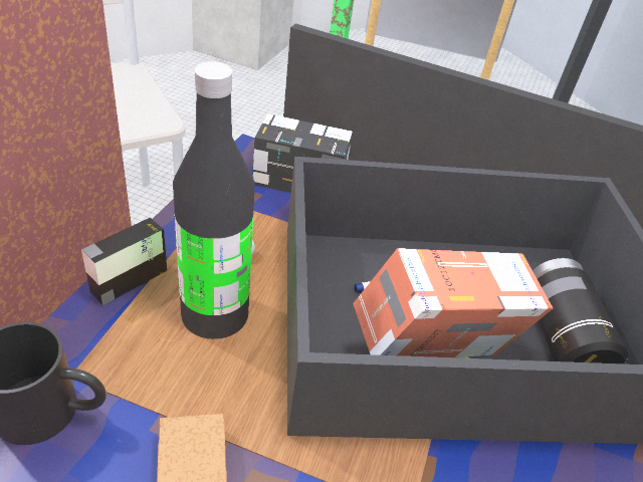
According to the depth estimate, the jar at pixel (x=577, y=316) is 0.660 metres from the camera.
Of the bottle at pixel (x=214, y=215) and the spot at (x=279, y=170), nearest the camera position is the bottle at pixel (x=214, y=215).
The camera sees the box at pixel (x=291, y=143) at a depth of 0.828 metres.
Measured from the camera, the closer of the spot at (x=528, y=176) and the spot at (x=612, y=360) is the spot at (x=612, y=360).
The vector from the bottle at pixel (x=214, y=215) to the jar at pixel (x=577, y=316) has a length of 0.400 metres.
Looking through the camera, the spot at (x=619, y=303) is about 0.726 metres away.
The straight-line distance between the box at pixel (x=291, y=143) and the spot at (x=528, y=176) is 0.309 metres.
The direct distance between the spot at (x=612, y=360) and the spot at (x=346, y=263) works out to 0.320 metres.
